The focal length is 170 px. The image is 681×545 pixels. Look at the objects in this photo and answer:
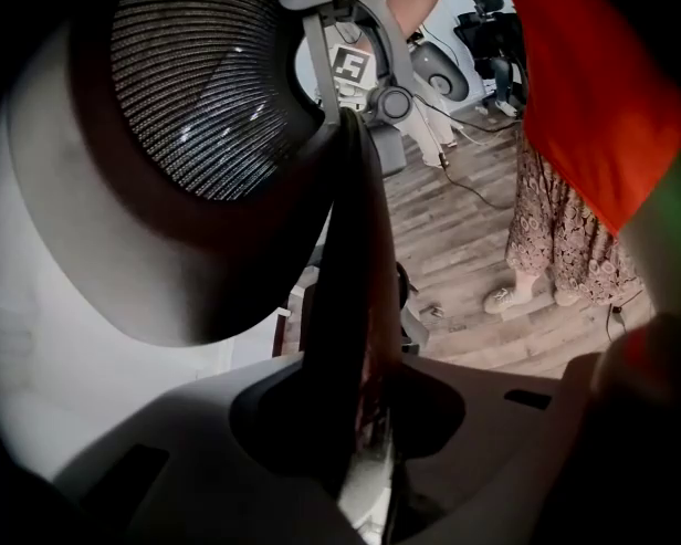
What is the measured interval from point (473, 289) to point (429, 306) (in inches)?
10.51

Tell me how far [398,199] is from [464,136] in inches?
40.97

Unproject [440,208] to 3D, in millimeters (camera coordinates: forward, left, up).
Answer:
(1073, -736, 474)

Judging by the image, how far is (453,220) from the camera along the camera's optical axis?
38.37 inches

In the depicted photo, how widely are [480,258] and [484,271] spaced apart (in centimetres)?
8.6

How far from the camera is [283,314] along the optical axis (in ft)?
4.697

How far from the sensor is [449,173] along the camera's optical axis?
1.131 metres

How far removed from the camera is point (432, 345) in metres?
0.796

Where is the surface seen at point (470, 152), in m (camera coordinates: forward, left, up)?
(1.054, -1.152, 1.076)

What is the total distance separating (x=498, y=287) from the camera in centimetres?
67.4

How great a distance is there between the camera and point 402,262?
111.5cm

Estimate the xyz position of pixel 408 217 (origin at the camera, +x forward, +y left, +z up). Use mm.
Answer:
(1234, -541, 442)

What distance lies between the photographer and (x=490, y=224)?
799 mm

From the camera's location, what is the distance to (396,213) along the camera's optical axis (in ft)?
4.369

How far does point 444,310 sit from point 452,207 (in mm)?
736

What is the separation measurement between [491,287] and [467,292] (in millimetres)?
134

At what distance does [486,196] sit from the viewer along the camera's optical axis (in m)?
0.862

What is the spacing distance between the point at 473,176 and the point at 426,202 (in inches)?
17.69
